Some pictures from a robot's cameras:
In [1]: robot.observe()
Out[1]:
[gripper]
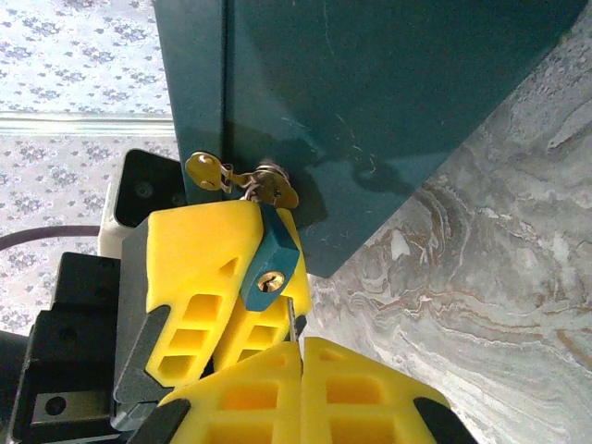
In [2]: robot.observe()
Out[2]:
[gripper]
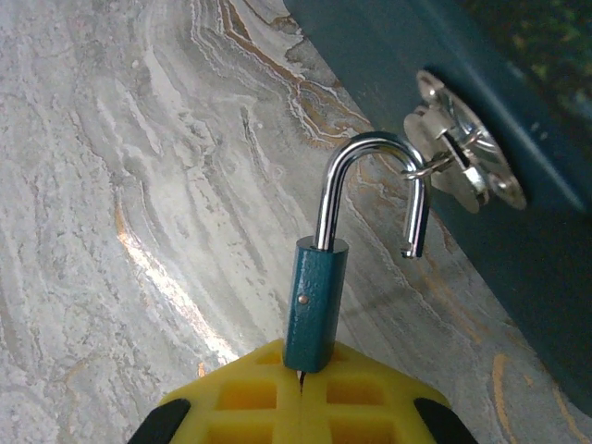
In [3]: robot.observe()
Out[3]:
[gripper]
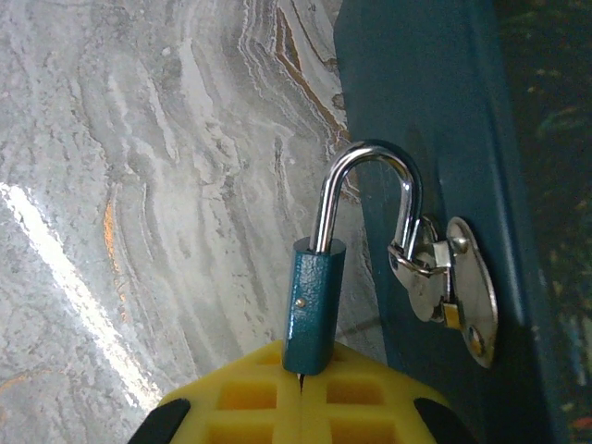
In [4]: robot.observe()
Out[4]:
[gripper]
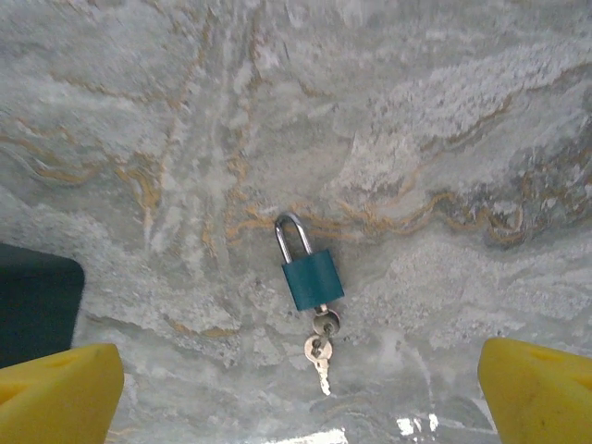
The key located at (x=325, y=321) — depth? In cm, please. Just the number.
18.0
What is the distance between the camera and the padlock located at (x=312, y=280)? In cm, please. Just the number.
17.5
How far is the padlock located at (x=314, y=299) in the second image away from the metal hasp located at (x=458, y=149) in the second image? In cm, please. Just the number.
3.6
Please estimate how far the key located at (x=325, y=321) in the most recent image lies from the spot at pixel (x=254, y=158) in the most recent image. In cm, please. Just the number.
9.1
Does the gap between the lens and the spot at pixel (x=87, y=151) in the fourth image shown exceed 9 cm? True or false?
True.
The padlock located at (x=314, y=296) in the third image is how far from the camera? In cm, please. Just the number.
6.8
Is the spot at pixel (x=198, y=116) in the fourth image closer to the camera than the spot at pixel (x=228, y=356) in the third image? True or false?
False.
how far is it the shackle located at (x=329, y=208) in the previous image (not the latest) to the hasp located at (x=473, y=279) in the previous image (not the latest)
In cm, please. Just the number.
2.7
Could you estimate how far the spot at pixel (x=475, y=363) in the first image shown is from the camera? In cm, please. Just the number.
15.4
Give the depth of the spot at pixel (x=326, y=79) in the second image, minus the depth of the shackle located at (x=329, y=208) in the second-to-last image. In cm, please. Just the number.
4.9
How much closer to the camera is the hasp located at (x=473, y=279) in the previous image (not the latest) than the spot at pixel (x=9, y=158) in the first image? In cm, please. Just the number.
69.5
